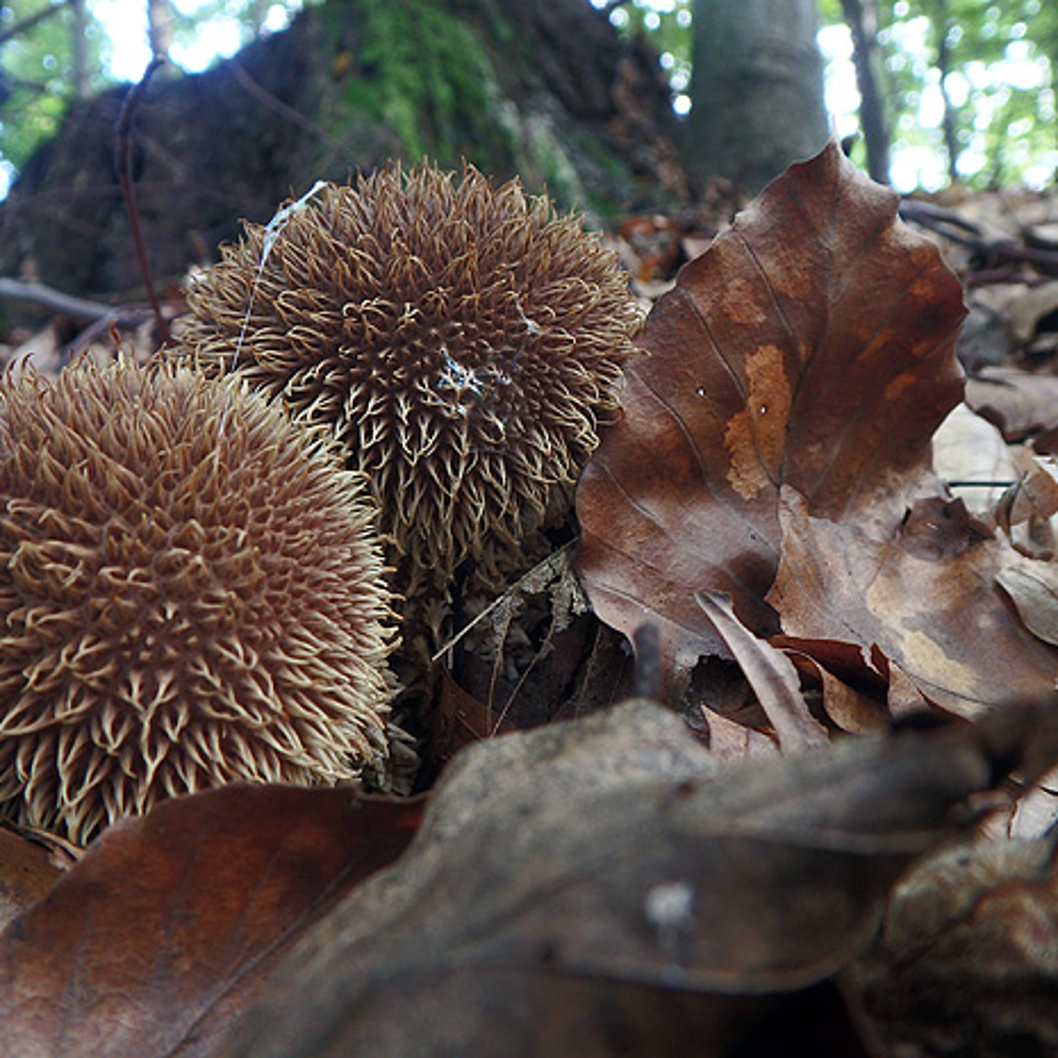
1. From the camera, how far is the spiny puffball mushroom at pixel (117, 599)? [m]
About 0.092 m
